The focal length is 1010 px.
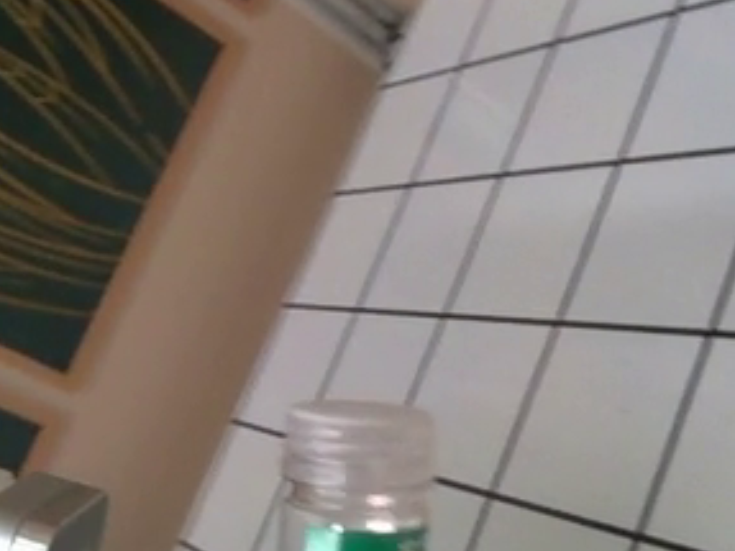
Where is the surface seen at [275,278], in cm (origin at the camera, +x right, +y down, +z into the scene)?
(-7.7, 0.3, 85.3)

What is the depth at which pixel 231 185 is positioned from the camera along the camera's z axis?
0.868 m

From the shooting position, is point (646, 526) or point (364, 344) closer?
point (646, 526)

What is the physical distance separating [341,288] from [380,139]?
136 millimetres

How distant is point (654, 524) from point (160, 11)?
1.942ft

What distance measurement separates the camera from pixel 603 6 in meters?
0.660

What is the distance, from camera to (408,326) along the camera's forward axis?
0.659 metres

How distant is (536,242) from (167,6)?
1.346ft

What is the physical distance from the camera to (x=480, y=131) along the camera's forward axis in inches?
27.64

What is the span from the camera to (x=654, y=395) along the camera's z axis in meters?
0.474

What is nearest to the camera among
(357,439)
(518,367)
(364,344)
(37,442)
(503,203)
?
(357,439)

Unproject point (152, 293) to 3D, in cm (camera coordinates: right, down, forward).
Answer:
(-17.6, 1.5, 82.6)

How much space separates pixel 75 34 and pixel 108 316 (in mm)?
221

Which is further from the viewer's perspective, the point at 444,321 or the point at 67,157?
the point at 67,157

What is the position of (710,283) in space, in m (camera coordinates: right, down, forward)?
(0.163, 0.004, 0.482)

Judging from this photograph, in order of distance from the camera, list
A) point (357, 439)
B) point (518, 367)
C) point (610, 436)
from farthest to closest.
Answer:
point (518, 367) > point (610, 436) > point (357, 439)

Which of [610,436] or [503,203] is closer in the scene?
[610,436]

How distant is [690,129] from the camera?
0.544 metres

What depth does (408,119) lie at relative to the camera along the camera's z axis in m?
0.794

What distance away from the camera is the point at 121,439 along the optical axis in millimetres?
807

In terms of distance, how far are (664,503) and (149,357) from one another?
49.1cm

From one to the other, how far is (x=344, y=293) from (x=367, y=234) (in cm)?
4.9

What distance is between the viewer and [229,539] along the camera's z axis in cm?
70.3
